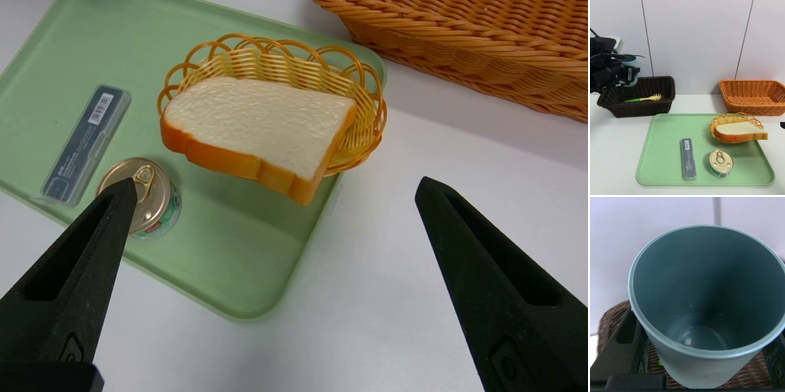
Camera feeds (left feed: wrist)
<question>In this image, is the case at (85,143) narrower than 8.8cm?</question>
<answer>Yes</answer>
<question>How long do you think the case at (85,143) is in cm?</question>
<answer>About 12.8cm</answer>
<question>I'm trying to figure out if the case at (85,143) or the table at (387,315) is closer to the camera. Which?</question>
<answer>The table</answer>
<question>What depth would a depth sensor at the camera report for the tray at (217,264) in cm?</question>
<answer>About 30.7cm</answer>
